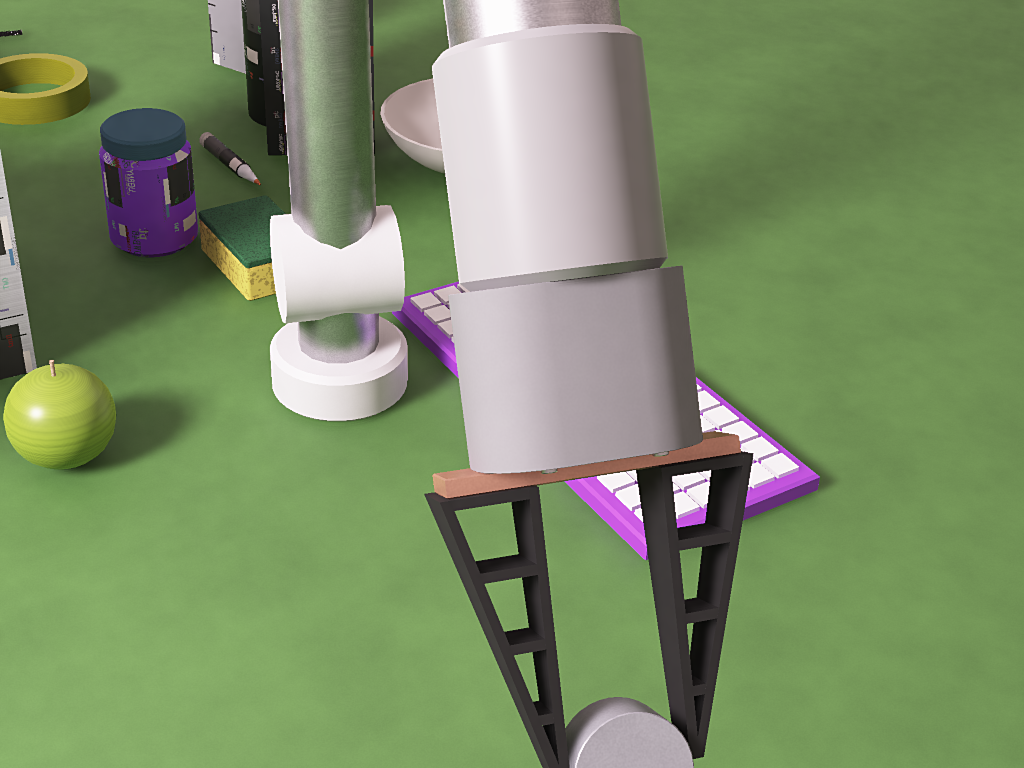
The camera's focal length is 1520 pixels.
> What's the range from the camera to the sponge at (x=242, y=243)?
A: 161.6 cm
B: 48.3 cm
C: 72.2 cm
D: 108.0 cm
D
> What's the range from the camera to the marker at (x=227, y=157)?
A: 87.8 cm
B: 123.9 cm
C: 44.1 cm
D: 62.3 cm
B
> What's the range from the camera to the spot at (x=116, y=119)?
A: 109.8 cm
B: 456.3 cm
C: 283.8 cm
D: 176.5 cm
A
> What's the range from the camera to the jar at (x=148, y=182)?
A: 62.7 cm
B: 108.4 cm
C: 187.2 cm
B
> What's the range from the camera to the spot at (x=402, y=238)?
A: 116.3 cm
B: 203.9 cm
C: 37.8 cm
D: 66.3 cm
A
> What's the range from the camera to the spot at (x=13, y=309)?
A: 355.7 cm
B: 682.5 cm
C: 185.4 cm
D: 96.6 cm
D
